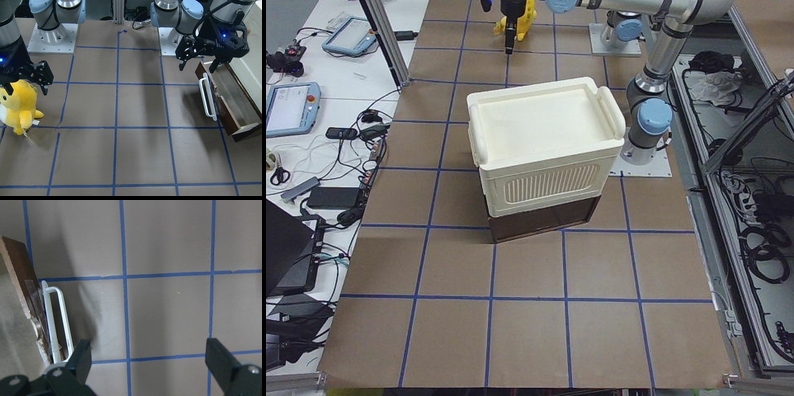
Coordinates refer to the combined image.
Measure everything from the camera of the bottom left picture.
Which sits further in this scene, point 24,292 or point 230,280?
point 230,280

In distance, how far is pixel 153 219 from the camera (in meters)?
0.486

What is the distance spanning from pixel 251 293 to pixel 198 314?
16.0cm

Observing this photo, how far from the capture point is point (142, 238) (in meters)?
0.491

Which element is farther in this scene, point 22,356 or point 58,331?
point 58,331

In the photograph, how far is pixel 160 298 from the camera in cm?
51.8

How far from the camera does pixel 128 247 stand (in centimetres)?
49.2

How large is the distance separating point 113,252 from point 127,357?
28.9 centimetres

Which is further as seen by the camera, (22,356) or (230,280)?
(230,280)

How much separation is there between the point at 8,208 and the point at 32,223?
65 millimetres

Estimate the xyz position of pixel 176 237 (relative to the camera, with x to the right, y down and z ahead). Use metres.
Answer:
(0.110, -0.155, 0.496)

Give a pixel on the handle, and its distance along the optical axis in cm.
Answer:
(65, 318), 43.7 cm

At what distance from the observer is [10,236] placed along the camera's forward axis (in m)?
0.469

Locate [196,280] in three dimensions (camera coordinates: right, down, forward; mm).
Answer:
(168, -46, 517)

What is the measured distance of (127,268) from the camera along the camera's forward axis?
500 mm

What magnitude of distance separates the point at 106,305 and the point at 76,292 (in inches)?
3.36

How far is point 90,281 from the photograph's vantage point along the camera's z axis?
49.9 cm

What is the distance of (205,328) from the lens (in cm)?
53.9
